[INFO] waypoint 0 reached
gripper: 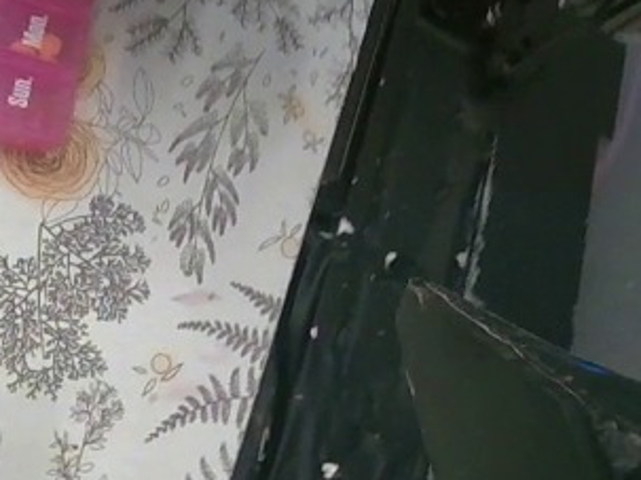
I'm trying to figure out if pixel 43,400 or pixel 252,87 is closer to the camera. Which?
pixel 43,400
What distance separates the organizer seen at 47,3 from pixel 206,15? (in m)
0.08 m
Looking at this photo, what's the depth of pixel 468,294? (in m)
0.37 m
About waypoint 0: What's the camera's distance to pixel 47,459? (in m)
0.27 m
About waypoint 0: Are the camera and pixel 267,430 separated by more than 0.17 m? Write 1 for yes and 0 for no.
1
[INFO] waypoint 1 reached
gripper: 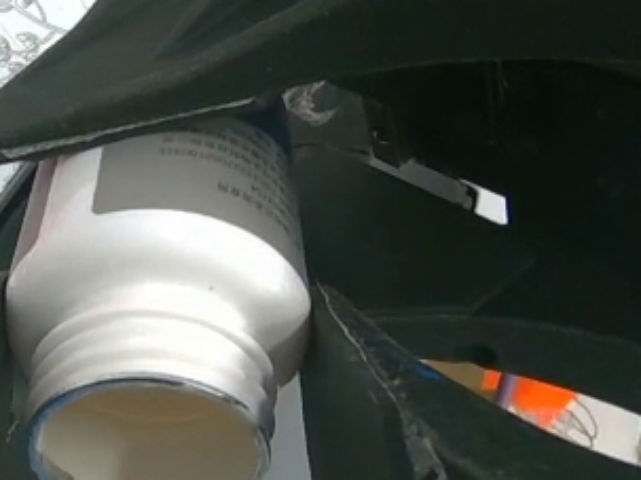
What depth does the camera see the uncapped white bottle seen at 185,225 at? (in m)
0.12 m
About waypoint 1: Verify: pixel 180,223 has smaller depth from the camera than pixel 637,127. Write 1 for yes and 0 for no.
1
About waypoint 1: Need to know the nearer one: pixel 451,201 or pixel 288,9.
pixel 288,9
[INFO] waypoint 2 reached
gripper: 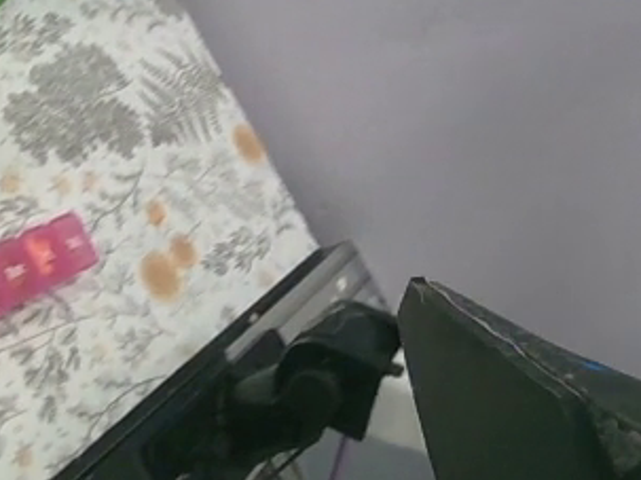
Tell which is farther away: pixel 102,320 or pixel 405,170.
pixel 405,170
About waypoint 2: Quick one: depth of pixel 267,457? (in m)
0.62 m
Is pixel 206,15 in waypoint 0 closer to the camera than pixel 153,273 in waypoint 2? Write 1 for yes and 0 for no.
1
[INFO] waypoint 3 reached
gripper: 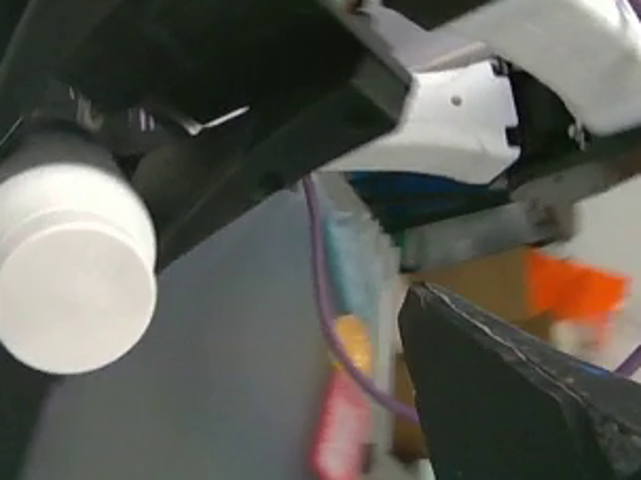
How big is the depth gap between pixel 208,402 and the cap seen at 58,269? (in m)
0.49 m
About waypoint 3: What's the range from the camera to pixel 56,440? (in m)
0.52 m
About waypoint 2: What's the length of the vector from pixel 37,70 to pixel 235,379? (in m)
0.28 m
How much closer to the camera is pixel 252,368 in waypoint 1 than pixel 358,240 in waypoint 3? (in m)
0.87 m
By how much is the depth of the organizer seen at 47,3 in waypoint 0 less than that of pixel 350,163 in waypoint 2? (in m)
0.54 m
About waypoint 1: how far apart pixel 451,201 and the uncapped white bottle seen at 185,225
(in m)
0.10 m
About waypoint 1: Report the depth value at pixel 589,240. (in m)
0.17 m
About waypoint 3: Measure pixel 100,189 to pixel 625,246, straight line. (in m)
2.51 m
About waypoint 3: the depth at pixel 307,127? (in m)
0.23 m
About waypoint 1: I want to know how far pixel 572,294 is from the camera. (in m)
0.16 m
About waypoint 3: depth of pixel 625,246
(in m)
2.54 m
